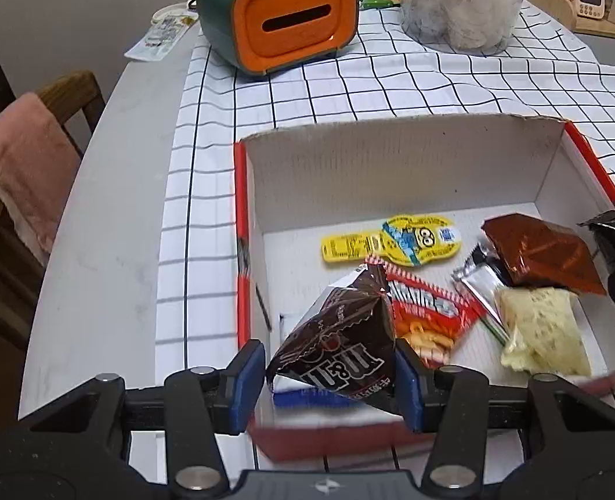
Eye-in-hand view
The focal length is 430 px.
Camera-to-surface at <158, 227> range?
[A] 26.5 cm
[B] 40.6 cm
[B]
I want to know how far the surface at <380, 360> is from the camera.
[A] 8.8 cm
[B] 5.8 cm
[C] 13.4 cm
[C]
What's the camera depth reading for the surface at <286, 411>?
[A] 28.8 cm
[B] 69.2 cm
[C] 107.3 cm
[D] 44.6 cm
[A]
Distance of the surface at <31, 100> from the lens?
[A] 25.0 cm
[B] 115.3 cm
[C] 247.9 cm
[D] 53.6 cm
[D]
